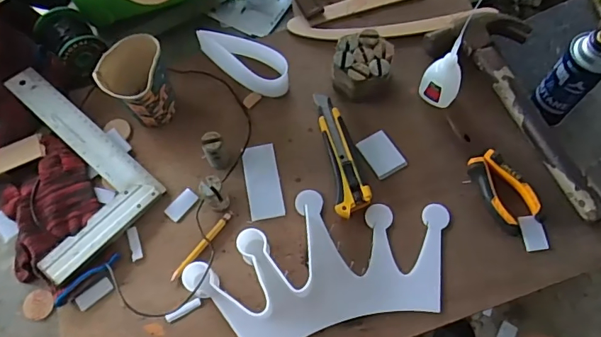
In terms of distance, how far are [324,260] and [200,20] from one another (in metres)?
0.38

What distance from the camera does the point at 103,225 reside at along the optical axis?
0.53 m

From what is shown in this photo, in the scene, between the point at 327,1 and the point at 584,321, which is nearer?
the point at 327,1

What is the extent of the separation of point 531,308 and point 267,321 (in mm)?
959

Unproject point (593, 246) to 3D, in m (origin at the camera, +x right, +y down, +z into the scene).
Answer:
(0.312, 0.083, 0.506)

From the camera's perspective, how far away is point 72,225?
0.54 meters

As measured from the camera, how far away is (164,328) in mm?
497

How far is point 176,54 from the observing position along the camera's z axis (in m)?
0.63

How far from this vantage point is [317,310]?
49.6cm

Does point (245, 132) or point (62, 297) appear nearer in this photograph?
point (62, 297)

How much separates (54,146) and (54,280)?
6.56 inches

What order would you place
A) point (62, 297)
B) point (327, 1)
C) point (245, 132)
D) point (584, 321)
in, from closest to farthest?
point (62, 297), point (245, 132), point (327, 1), point (584, 321)

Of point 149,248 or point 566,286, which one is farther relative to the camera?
point 566,286

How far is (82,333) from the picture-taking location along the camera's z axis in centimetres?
49.5

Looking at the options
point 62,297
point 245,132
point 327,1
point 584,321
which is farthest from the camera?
point 584,321

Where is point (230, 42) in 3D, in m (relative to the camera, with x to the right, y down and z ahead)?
(-0.087, -0.156, 0.591)

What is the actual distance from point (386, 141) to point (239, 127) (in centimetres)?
18.0

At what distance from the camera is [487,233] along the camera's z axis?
1.705ft

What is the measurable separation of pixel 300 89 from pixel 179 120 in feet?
0.52

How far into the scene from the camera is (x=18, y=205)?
0.54 metres

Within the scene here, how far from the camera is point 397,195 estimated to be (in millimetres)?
548

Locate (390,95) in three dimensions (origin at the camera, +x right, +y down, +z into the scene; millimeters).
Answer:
(114, -92, 602)

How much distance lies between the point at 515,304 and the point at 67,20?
1156 millimetres
